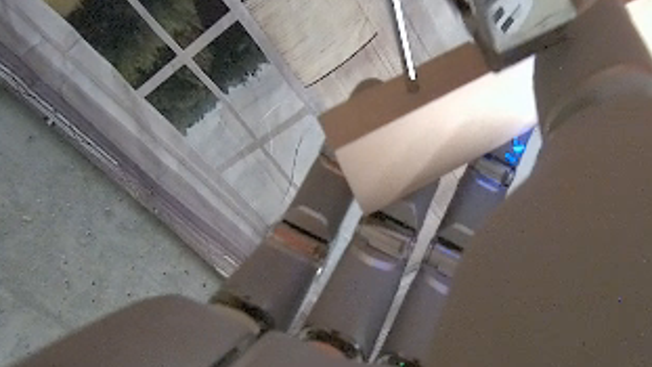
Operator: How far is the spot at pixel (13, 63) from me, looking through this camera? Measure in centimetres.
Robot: 68.9 cm
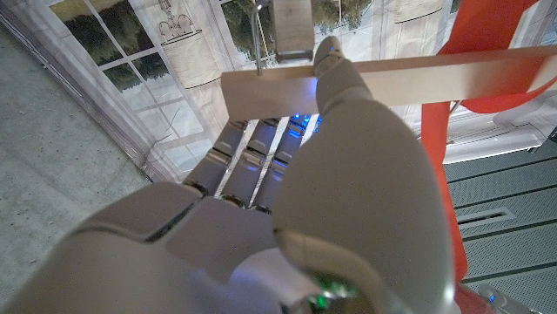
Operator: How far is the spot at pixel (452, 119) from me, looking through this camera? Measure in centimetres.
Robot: 66.9 cm
